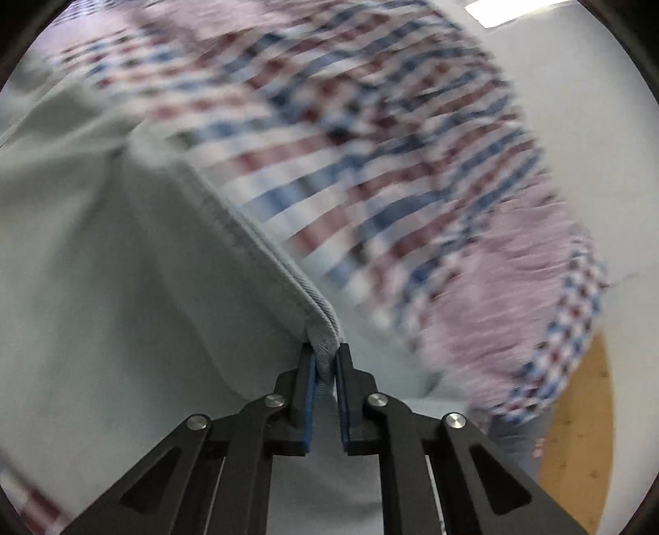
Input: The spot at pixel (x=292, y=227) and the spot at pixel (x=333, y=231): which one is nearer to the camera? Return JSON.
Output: {"answer": "spot at pixel (x=292, y=227)"}
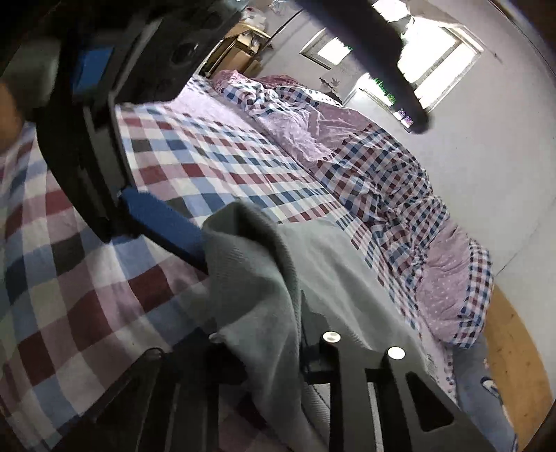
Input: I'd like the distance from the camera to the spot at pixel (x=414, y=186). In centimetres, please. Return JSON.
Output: {"answer_cm": 74.9}
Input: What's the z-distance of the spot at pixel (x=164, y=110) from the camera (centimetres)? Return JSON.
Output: {"answer_cm": 26.9}
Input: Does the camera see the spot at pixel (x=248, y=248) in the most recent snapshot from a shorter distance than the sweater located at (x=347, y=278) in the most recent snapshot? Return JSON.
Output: {"answer": true}
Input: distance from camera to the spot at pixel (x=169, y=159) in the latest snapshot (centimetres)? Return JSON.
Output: {"answer_cm": 19.5}
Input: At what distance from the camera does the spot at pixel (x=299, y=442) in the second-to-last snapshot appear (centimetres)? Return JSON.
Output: {"answer_cm": 6.5}
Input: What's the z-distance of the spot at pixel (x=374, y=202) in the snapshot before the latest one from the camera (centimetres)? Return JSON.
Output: {"answer_cm": 32.7}
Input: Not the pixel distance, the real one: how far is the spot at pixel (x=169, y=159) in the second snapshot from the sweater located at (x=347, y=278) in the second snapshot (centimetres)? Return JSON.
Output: {"answer_cm": 22.3}
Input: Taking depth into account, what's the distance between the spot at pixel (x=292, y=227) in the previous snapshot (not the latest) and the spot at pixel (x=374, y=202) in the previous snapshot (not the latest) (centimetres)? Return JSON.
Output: {"answer_cm": 13.8}
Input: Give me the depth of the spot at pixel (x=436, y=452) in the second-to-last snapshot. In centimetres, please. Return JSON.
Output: {"answer_cm": 6.0}
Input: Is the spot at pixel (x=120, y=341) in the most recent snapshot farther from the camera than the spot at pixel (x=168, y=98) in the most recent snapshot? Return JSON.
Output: {"answer": false}
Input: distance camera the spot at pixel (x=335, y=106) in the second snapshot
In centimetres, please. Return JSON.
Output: {"answer_cm": 77.2}
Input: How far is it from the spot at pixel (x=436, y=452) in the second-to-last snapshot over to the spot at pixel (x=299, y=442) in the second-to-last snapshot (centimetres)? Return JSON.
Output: {"answer_cm": 4.2}
